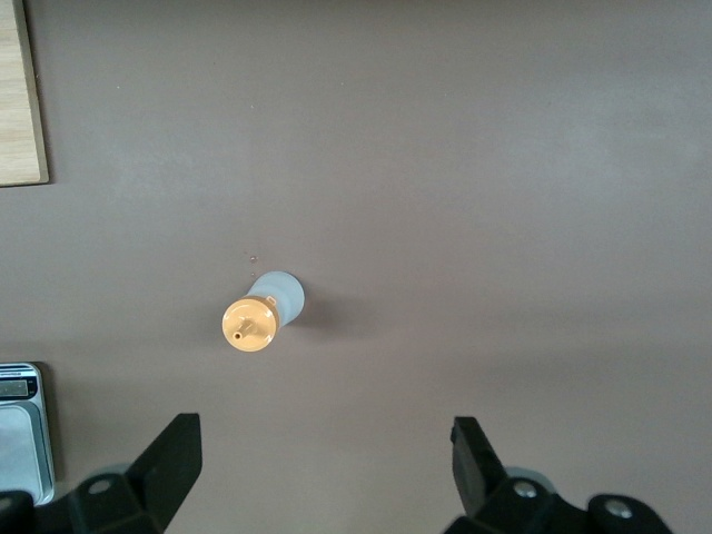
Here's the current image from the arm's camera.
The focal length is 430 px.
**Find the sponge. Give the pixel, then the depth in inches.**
There isn't a sponge in this view.

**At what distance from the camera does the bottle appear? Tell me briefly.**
That's 16.4 inches.

